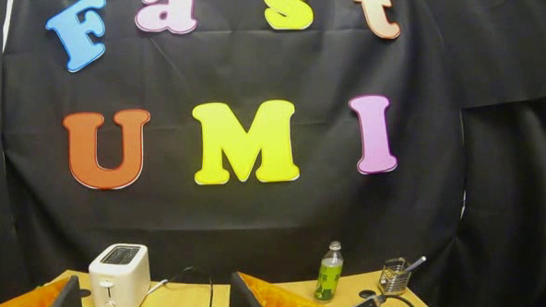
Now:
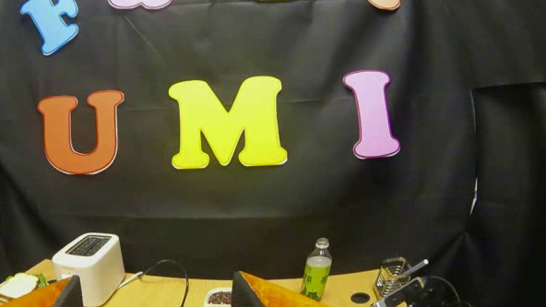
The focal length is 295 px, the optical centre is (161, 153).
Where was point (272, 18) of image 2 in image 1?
[287, 47]
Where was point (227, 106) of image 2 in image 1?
[246, 127]
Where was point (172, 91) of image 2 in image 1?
[195, 112]
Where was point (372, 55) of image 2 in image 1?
[374, 81]
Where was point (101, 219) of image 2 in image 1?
[124, 231]
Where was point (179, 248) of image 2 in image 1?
[199, 257]
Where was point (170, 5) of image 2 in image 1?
[194, 30]
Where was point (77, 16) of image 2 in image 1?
[104, 35]
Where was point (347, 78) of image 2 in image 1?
[352, 102]
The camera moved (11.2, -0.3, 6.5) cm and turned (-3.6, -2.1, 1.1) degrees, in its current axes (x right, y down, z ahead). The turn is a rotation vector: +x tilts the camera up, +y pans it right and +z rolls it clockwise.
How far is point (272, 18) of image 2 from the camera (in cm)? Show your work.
In image 1: (287, 47)
Lens distortion: too large to triangulate
Depth ≈ 79.1 cm
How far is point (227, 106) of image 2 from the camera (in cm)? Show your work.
In image 1: (246, 127)
Lens distortion: too large to triangulate
Depth ≈ 84.2 cm
